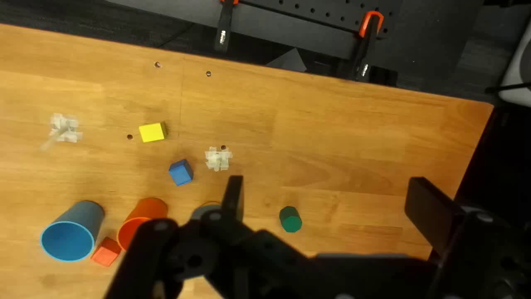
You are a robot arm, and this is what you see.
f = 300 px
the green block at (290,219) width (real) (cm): 4.0
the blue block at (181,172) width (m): 0.037
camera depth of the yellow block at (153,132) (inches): 19.6
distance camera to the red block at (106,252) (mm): 565
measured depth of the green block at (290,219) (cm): 58.1
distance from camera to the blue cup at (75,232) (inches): 21.0
